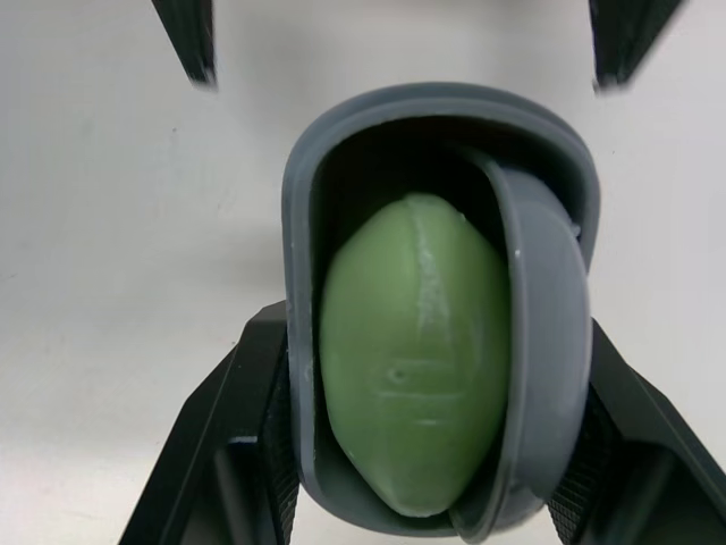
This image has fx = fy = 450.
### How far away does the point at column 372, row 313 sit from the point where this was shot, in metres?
0.056 m from the camera.

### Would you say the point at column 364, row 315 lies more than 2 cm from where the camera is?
Yep.

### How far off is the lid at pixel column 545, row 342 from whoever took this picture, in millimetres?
It's roughly 53 mm from the lens.

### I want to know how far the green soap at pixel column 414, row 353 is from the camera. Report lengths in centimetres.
About 5.5 cm from the camera.

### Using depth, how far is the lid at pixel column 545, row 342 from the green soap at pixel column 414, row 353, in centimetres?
Just about 1.6 cm.

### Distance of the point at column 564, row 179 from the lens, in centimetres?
It's 6.6 cm away.

